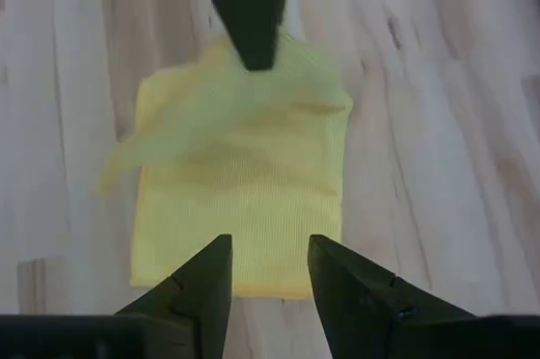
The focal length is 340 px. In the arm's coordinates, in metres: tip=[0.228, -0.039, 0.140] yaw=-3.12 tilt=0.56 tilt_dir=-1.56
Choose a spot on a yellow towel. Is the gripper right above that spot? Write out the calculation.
Yellow towel: pixel (238, 192)
Where the gripper would land: (250, 253)
Error right in the picture ~ -0.009 m
Error up in the picture ~ 0.049 m
Picture right, in the arm's axes = (cos(yaw), sin(yaw)) = (cos(-3.12), sin(-3.12)) = (-1.000, -0.022)
Picture up, in the arm's axes = (-sin(yaw), cos(yaw)) = (0.022, -1.000)
Move = error right * picture right + error up * picture up = -0.009 * (-1.000, -0.022) + 0.049 * (0.022, -1.000) = (0.010, -0.049) m
Target = tip + move = (0.228, -0.039) + (0.010, -0.049) = (0.238, -0.088) m
Distance to move = sqrt(0.010**2 + (-0.049)**2) = 0.050 m
Lined up (within 0.02 m)? 0.050 >= 0.02, so no
